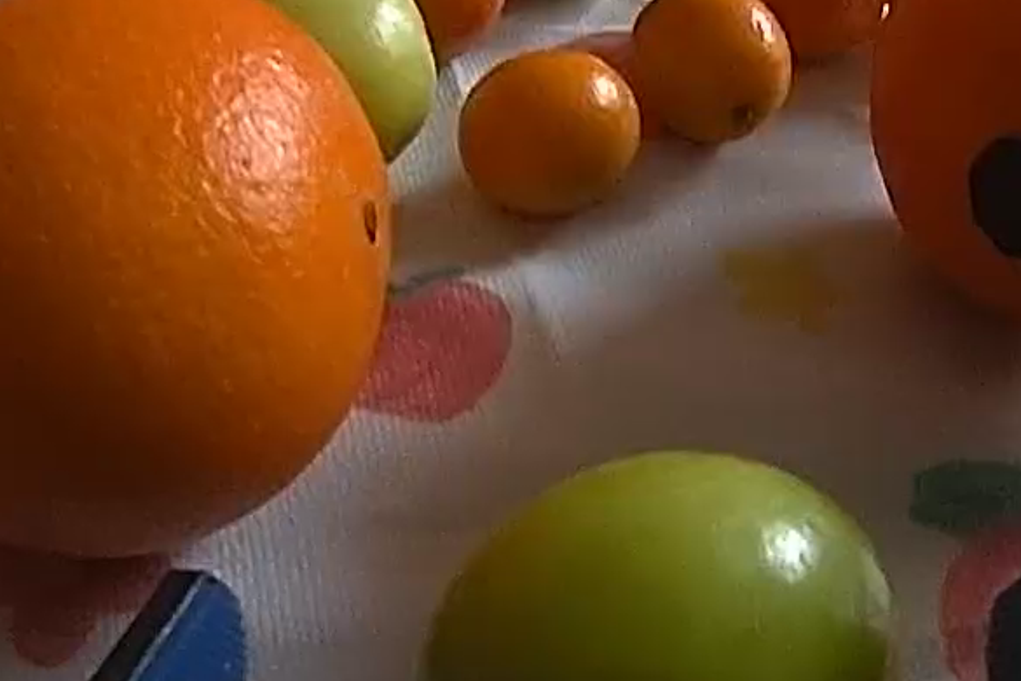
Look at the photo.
(1) Would a hand coming straight in from the left edge of the frame pass the green apple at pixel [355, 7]'s horizontal position before reaching the green fruit at pixel [655, 678]'s?
Solution: Yes.
(2) If a robot misplaced the green apple onto the green fruit at pixel [655, 678]'s location, which direction in the image fixes it, right or left?
Solution: Left.
(3) Someone says the green fruit at pixel [655, 678] is nearer to the camera than the small orange at pixel [548, 126]. Are they right?
Solution: Yes.
(4) With +z pointing forward from the camera, does the green fruit at pixel [655, 678] have the lesser z coordinate compared with the green apple?
Solution: Yes.
